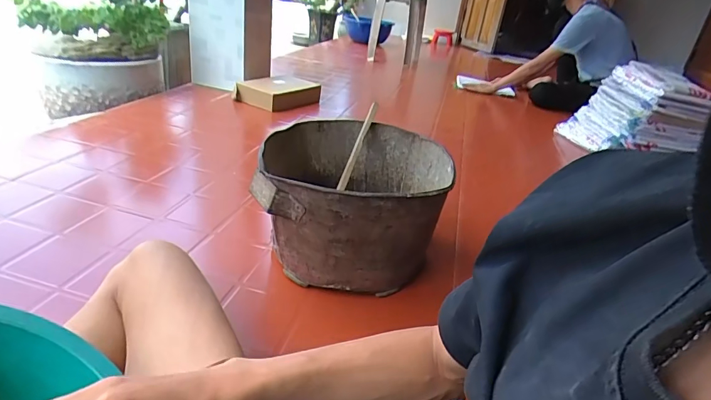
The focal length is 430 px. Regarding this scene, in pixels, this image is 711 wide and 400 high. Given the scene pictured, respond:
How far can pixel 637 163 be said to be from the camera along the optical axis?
0.792ft

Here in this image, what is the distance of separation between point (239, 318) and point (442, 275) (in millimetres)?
391

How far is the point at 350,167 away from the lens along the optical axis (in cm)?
92.4

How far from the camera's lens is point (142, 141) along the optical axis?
4.535 feet

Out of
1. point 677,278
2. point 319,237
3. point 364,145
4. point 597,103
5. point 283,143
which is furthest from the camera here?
point 597,103

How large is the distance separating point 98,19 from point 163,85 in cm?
34.5

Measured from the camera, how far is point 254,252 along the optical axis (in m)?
0.86

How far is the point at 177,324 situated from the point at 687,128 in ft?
6.08

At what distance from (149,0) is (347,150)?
1.19 m

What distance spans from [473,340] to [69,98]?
1700mm

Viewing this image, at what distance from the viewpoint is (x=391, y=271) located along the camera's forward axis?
75.0cm

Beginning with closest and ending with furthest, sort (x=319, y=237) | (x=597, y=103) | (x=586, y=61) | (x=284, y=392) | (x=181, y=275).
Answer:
1. (x=284, y=392)
2. (x=181, y=275)
3. (x=319, y=237)
4. (x=597, y=103)
5. (x=586, y=61)

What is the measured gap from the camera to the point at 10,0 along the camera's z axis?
1.64 metres

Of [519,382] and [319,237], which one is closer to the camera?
[519,382]

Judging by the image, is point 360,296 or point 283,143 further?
point 283,143

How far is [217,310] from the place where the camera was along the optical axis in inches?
20.69

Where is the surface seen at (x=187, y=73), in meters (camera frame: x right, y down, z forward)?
(-0.870, -0.658, 2.216)

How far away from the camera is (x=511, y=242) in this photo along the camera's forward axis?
258mm

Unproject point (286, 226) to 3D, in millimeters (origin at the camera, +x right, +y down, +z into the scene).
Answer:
(-115, 45, 716)

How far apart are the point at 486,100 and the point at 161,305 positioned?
230.0 cm

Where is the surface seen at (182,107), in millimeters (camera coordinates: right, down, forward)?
(-642, -343, 1587)

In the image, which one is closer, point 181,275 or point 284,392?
point 284,392

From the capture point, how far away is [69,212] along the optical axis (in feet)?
3.08
